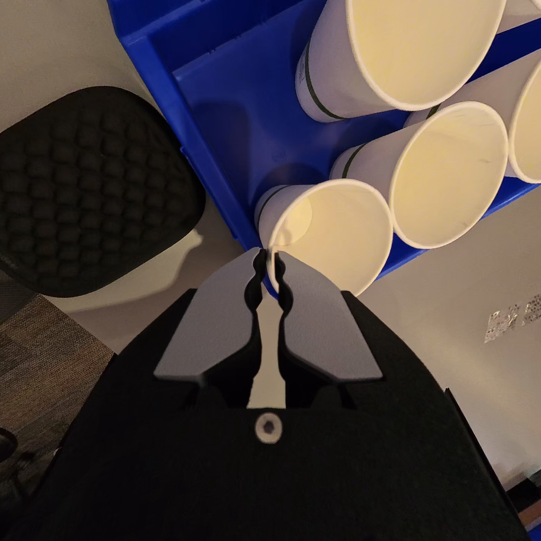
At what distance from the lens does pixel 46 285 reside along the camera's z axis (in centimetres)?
19.9

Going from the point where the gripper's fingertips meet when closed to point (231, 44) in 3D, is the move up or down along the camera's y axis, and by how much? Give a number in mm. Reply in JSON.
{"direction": "up", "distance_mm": 170}

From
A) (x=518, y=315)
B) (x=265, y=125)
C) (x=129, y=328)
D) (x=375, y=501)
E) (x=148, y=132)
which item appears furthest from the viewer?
(x=518, y=315)

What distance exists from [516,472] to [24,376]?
2.035 m

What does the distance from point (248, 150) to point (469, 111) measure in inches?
6.29

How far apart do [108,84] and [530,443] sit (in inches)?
56.15

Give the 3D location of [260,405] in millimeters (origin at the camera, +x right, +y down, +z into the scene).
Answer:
(-15, 209, 351)

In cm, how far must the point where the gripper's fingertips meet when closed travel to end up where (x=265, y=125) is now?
13.9

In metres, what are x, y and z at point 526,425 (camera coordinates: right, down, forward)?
(0.820, 0.498, 0.727)

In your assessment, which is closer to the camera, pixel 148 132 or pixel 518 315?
pixel 148 132

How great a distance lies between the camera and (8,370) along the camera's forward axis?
93.7 centimetres

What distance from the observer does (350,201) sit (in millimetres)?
157

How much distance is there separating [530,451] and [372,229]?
131.4 cm

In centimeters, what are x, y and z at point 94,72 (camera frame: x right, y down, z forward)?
(-13.2, -14.8, 17.0)

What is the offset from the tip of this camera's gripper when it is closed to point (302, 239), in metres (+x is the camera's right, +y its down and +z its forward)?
(0.030, -0.018, 0.067)

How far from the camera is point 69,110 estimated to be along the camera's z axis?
161 mm

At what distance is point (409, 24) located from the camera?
131mm

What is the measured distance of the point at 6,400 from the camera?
97.8 centimetres

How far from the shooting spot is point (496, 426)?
2.190 ft

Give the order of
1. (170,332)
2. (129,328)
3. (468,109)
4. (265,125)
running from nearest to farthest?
(170,332) → (468,109) → (265,125) → (129,328)

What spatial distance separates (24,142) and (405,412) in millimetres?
265

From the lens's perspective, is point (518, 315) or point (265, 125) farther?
point (518, 315)

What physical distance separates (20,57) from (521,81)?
0.329 metres

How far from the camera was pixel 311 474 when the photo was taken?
0.042 meters

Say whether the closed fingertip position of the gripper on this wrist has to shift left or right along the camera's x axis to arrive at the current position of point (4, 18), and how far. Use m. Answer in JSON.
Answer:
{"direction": "left", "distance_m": 0.175}

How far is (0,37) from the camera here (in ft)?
0.501

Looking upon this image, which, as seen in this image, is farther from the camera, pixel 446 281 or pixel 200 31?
pixel 446 281
